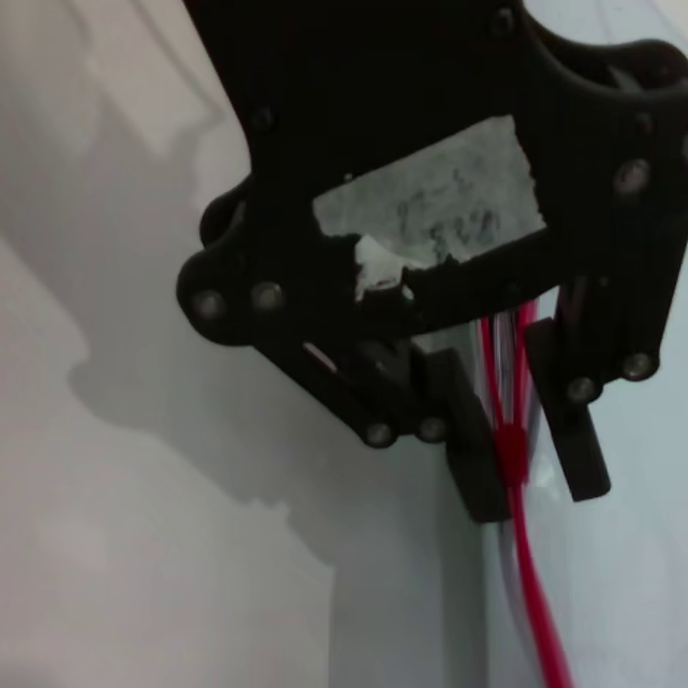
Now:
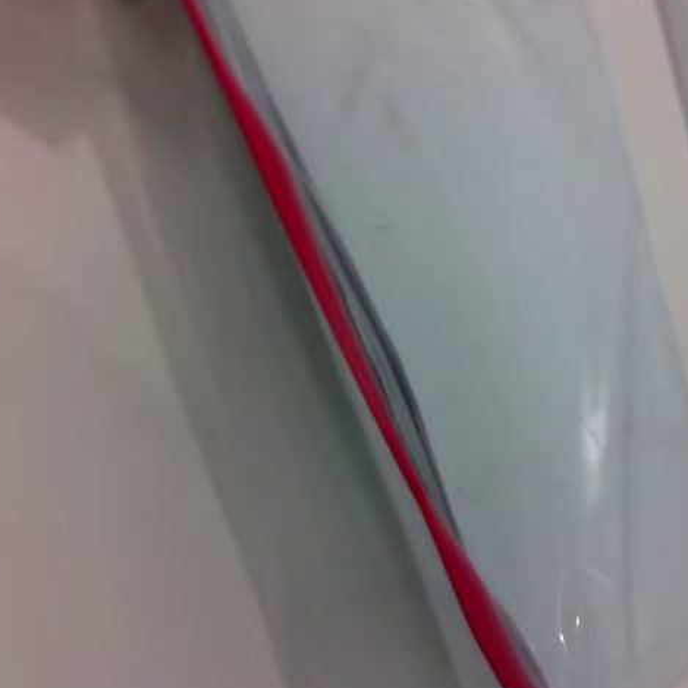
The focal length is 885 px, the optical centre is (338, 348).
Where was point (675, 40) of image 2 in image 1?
out of view
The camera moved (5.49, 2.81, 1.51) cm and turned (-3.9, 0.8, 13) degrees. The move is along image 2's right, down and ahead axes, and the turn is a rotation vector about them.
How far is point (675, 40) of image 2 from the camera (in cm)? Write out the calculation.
Same point in image 1: out of view, so can't triangulate
Depth: about 41.3 cm
